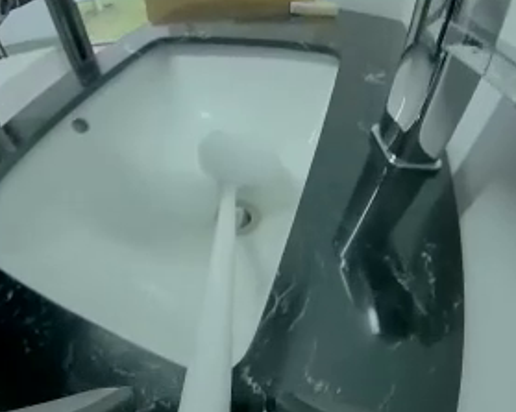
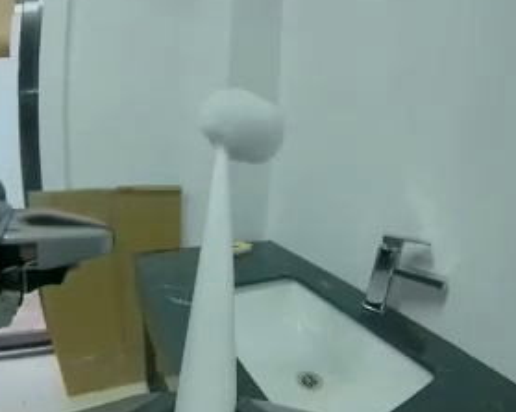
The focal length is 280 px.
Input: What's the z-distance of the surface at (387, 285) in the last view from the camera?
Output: 620 millimetres
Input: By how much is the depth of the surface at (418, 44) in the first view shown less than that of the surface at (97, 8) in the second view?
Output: 800 millimetres
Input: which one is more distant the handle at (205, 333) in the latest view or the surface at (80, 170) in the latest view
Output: the surface at (80, 170) in the latest view
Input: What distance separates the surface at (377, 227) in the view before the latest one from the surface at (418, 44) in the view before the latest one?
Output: 134 millimetres
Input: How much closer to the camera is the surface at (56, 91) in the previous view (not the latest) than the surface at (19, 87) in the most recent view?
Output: 707 millimetres
